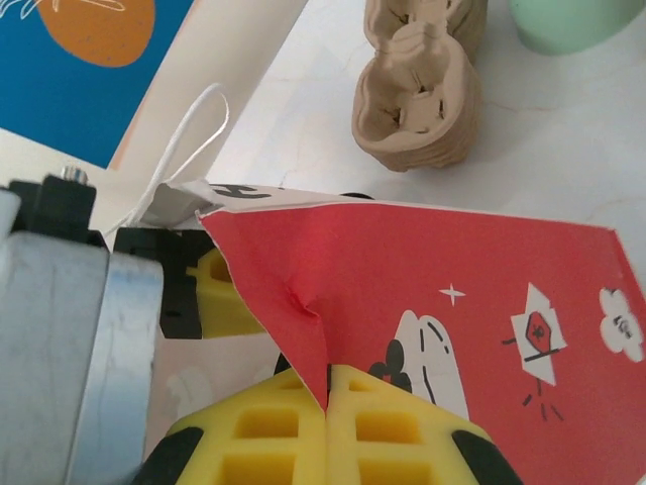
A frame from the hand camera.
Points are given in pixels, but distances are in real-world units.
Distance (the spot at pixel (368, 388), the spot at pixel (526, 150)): 0.35 m
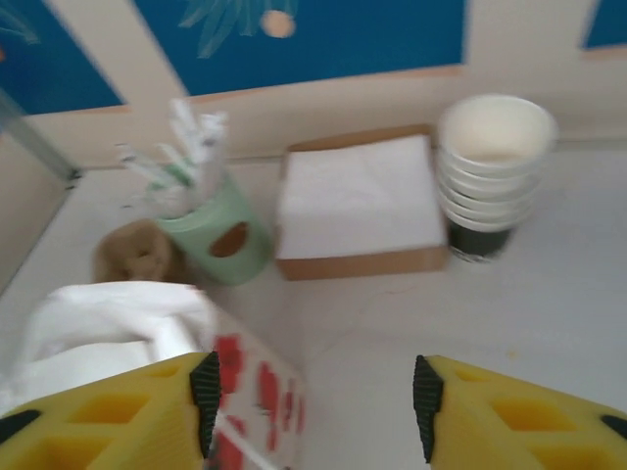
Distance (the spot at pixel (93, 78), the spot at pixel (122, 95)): 0.05 m
